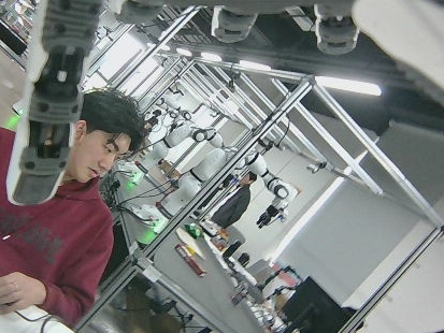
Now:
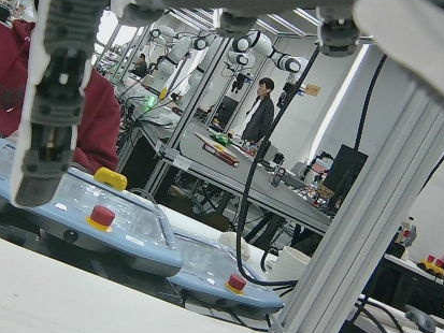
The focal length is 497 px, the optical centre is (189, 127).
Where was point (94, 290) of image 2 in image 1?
out of view
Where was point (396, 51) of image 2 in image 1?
on the gripper
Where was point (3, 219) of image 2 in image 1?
out of view
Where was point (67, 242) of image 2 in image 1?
out of view
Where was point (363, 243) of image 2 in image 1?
out of view
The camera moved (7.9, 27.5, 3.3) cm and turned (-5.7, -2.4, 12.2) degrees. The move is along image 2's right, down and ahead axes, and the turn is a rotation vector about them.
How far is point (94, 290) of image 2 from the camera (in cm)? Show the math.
Match in image 1: out of view, so can't triangulate
Depth by eye ≈ 47.5 cm
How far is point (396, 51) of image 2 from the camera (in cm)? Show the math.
Match in image 1: it moves with the camera, so can't triangulate
Depth by eye ≈ 8.8 cm
